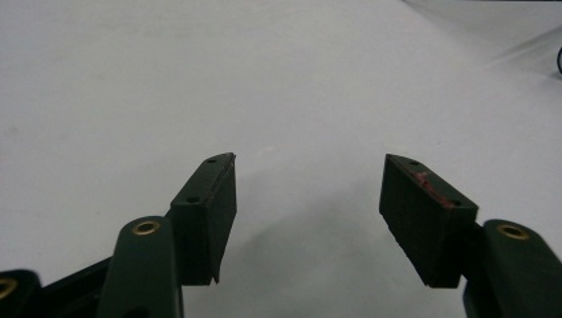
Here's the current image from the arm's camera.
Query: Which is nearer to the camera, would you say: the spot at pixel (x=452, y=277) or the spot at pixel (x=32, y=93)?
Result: Looking at the spot at pixel (x=452, y=277) and the spot at pixel (x=32, y=93), what sits nearer the lens is the spot at pixel (x=452, y=277).
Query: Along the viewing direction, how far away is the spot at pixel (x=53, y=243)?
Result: The image puts the spot at pixel (x=53, y=243) at a depth of 117 mm.
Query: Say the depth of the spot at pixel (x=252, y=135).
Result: The spot at pixel (x=252, y=135) is at a depth of 151 mm.
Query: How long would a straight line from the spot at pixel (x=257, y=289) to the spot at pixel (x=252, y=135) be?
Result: A string stretched from the spot at pixel (x=257, y=289) to the spot at pixel (x=252, y=135) would measure 76 mm.
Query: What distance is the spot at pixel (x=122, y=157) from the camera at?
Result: The range from the camera to the spot at pixel (x=122, y=157) is 144 mm.
